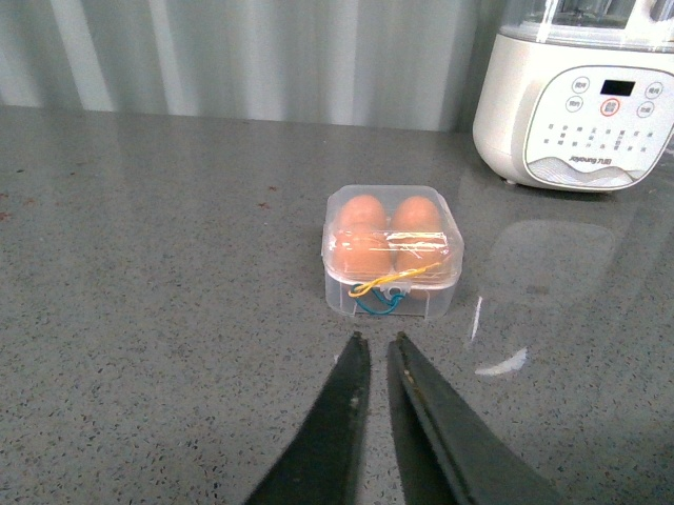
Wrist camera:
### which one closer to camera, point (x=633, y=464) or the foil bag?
not in frame

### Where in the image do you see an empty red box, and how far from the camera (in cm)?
no empty red box in this image

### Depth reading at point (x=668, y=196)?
51.8 cm

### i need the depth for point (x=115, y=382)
24.6 cm

